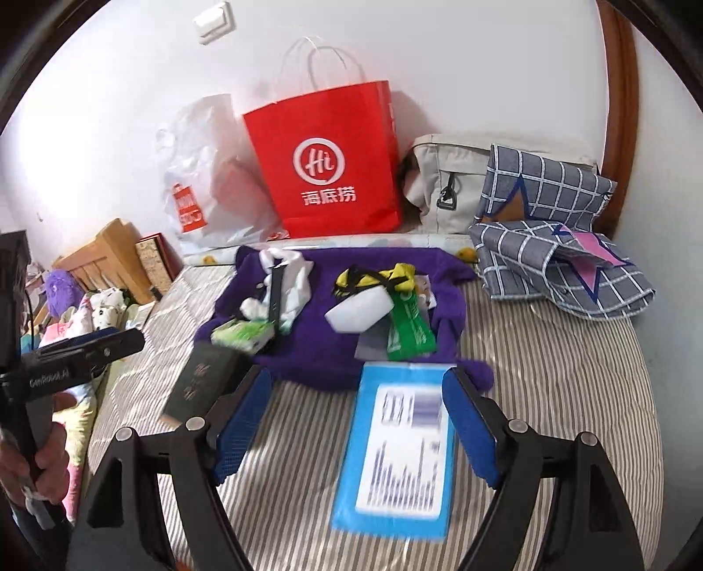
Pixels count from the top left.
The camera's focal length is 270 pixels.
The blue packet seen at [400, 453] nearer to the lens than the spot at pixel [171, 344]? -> yes
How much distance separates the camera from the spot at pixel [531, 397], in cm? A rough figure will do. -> 25 centimetres
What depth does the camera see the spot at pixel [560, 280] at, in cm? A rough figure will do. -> 28 centimetres
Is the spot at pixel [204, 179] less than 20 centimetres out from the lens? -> no
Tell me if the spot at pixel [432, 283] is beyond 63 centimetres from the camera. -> no
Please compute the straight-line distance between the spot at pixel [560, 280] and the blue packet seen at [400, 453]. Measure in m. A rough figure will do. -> 0.29 metres
